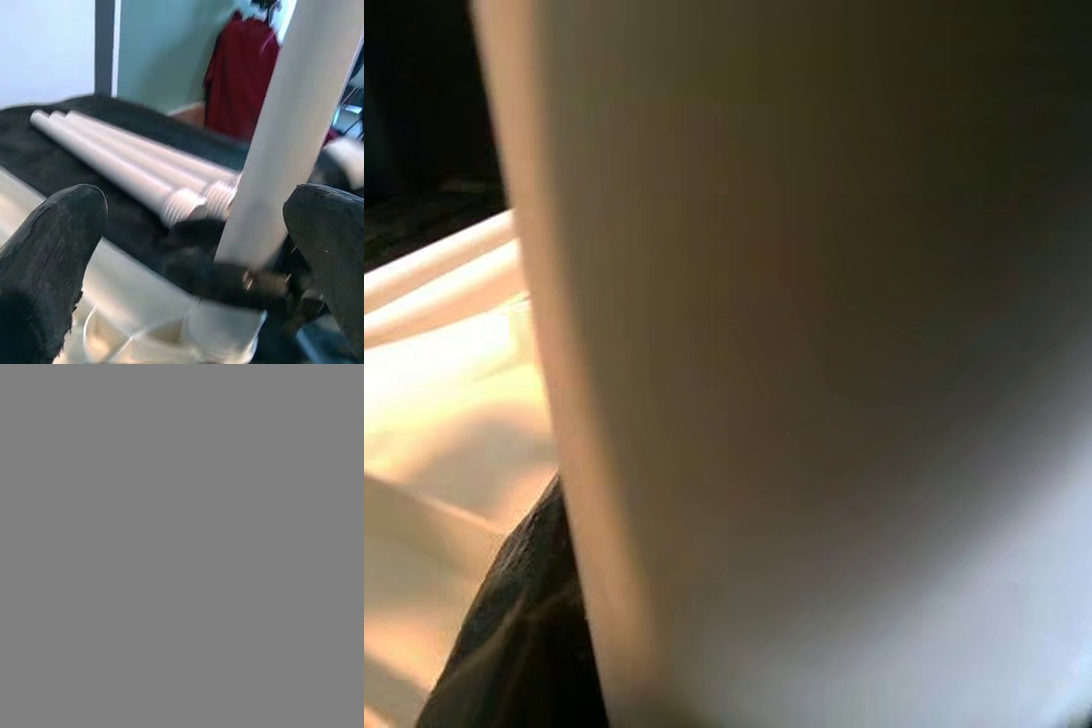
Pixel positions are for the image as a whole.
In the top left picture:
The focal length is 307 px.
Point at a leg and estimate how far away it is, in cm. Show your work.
Position in the image: (296, 129)
Opposite edges: (259, 116), (323, 140)
Size in the image = √((323 − 259)² + (140 − 116)²) = 68 px
True size ≈ 3.3 cm
Distance = focal length × true size / size in the image = 307 × 3.3 / 68 = 14.9 cm
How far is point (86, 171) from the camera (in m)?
0.417
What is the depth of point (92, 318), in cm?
21.6
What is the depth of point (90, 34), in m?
0.812
